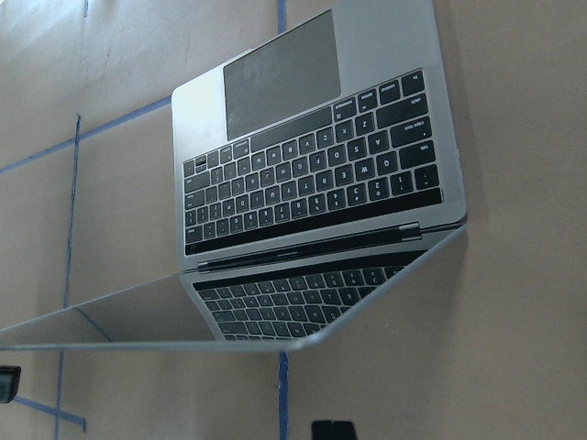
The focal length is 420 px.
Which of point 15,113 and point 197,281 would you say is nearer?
point 197,281

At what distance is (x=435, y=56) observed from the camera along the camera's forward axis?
314 millimetres

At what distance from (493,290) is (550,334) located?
0.040 m

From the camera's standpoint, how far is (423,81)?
1.042ft

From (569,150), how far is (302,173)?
0.650 feet

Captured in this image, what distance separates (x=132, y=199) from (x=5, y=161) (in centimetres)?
44.8

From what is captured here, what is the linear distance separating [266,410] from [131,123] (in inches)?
15.71

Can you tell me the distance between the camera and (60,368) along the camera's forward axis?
598 mm

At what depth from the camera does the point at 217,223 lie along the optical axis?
16.94 inches

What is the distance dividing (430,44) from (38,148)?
0.680 meters

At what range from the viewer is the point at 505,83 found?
291mm

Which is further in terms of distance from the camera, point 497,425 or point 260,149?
point 260,149

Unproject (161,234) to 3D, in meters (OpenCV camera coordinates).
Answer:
(-0.155, 0.018, 0.496)

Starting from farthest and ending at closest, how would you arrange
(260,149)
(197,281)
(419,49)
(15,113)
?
(15,113) > (197,281) > (260,149) > (419,49)

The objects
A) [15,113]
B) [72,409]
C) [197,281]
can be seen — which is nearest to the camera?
[197,281]

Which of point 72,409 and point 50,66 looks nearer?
point 72,409

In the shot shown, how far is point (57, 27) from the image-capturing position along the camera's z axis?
744 millimetres

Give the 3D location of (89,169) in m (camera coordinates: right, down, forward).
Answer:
(-0.297, -0.072, 0.614)

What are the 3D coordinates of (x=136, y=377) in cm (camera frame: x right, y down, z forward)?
(-18.4, 18.5, 49.3)

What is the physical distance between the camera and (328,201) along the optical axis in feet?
1.162

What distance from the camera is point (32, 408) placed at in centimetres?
62.9

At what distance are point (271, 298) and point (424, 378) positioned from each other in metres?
0.145

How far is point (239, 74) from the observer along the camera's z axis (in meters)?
0.438
